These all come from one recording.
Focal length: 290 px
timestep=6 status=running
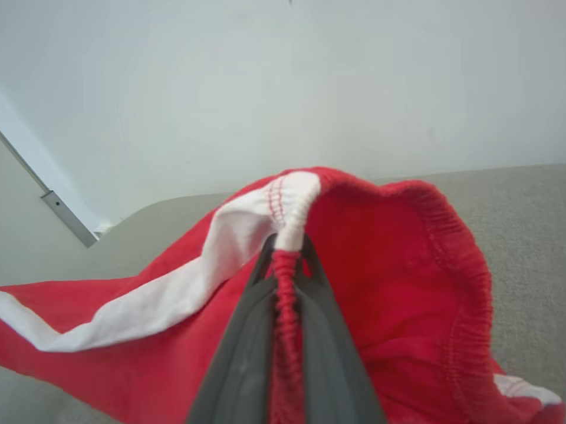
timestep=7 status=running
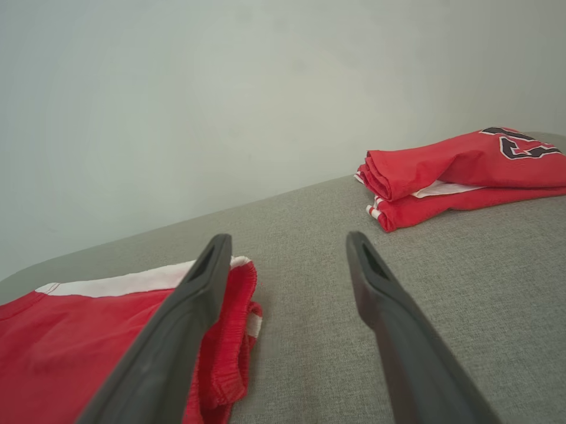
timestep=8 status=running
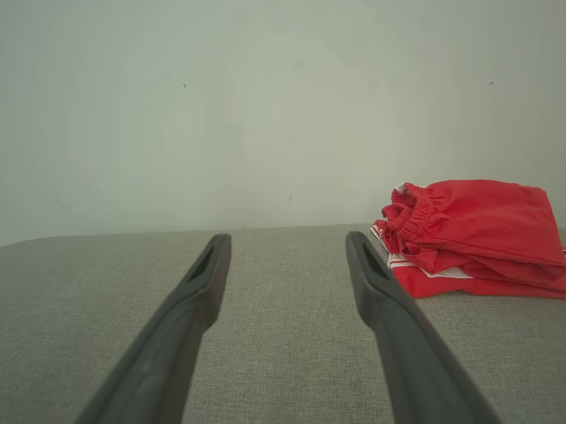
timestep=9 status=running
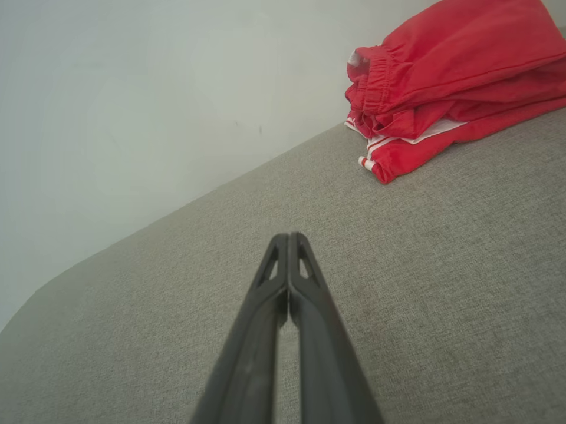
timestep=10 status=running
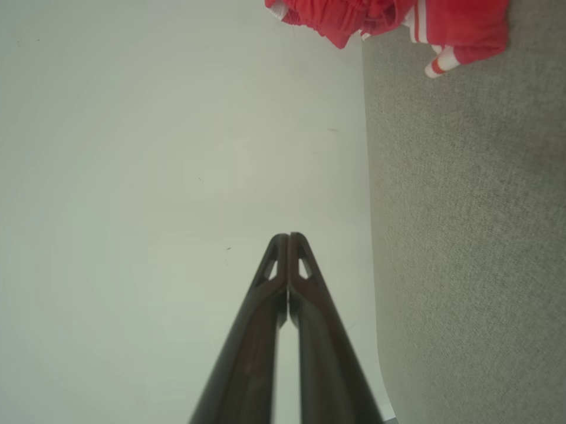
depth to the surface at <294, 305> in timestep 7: 230 mm
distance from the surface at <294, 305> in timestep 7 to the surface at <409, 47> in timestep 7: 466 mm
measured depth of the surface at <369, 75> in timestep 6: 420 mm
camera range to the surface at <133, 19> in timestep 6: 526 mm
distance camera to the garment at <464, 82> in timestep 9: 198 mm
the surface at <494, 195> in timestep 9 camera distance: 178 mm
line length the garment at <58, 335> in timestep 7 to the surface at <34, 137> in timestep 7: 505 mm
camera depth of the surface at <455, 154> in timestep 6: 435 mm
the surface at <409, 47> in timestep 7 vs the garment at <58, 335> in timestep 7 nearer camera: the garment at <58, 335> in timestep 7
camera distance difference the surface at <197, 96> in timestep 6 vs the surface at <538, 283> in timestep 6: 388 mm
